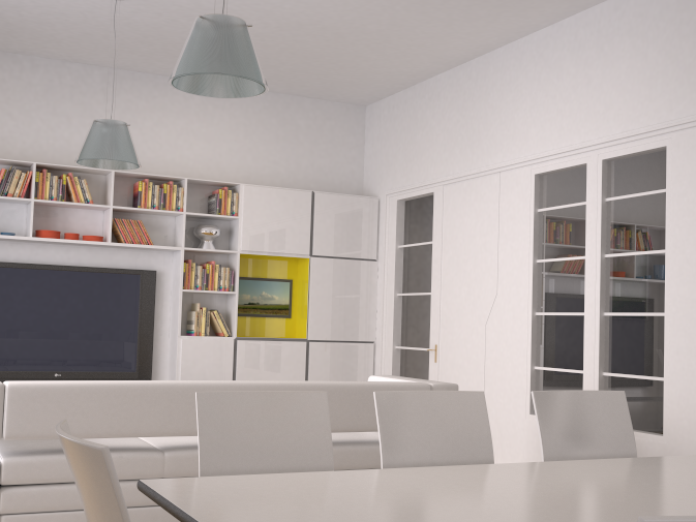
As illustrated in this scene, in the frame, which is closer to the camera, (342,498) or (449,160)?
(342,498)

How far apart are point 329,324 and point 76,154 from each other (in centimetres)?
288

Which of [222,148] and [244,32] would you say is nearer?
[244,32]

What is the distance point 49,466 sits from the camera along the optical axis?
4.22 m

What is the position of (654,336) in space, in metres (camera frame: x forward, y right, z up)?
(5.91, 1.98, -0.49)

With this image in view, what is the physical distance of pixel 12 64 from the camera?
8.25 meters

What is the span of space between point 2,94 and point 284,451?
623cm

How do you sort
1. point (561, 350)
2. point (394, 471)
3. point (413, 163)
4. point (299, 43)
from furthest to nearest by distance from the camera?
point (413, 163)
point (299, 43)
point (561, 350)
point (394, 471)

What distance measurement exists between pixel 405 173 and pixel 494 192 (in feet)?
5.08

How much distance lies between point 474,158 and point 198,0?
8.71 feet

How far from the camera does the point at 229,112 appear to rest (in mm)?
9118

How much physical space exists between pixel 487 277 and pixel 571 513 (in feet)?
17.7

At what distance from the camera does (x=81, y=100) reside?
8.50 metres

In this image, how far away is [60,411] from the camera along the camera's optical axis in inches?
167

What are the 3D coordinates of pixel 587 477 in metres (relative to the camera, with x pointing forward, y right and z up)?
(2.79, 0.73, -0.66)

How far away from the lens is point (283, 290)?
30.1 ft

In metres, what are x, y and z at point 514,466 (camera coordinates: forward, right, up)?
(2.96, 0.54, -0.67)

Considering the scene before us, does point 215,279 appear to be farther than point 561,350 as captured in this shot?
Yes

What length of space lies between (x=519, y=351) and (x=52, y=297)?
4100 mm

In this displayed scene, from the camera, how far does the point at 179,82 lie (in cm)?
434

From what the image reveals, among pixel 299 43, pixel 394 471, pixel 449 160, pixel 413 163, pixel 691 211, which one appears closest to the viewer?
pixel 394 471

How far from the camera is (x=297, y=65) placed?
8340mm

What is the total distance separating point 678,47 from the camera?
5811mm
